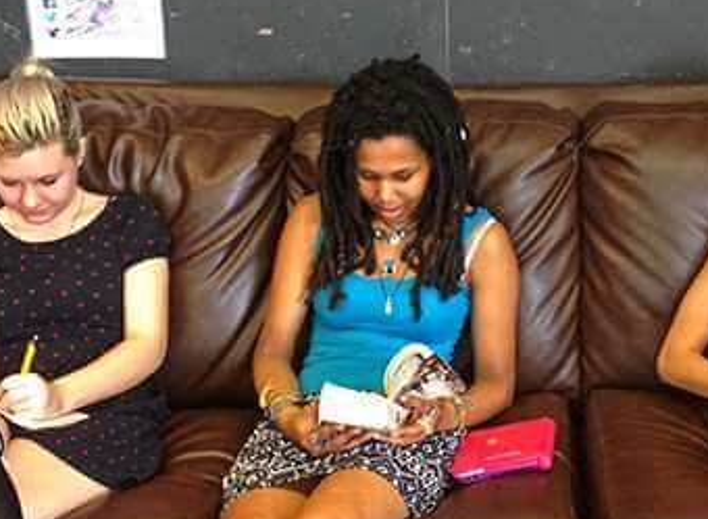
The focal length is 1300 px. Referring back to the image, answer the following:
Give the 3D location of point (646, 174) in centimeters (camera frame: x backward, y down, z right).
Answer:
(-219, -15, 50)

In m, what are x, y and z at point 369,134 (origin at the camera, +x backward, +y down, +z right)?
(-2.01, -0.19, 0.02)

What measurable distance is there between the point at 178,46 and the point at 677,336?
1182 millimetres

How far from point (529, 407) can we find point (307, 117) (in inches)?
25.8

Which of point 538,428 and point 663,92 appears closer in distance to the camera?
point 538,428

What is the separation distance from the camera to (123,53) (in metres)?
2.65

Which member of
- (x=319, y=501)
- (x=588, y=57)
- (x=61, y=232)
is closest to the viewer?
(x=319, y=501)

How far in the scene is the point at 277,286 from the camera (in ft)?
7.09

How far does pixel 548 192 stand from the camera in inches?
87.9

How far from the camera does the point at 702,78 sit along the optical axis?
8.18ft

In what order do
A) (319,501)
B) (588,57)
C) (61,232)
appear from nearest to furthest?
(319,501)
(61,232)
(588,57)

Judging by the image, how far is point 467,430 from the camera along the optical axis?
2.04 meters

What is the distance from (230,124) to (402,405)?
2.22 ft

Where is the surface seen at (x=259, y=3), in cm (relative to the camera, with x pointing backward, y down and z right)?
(-259, -51, -19)

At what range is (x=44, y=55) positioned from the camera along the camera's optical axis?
8.76 feet

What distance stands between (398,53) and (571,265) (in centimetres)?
61

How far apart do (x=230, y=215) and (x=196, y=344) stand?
23cm

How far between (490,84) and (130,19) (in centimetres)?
73

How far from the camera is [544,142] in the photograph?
2232 millimetres

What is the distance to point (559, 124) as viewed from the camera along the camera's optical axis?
226 centimetres

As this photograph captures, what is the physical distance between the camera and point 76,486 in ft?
6.36

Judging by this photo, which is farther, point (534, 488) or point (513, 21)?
point (513, 21)

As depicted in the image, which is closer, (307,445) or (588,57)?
(307,445)
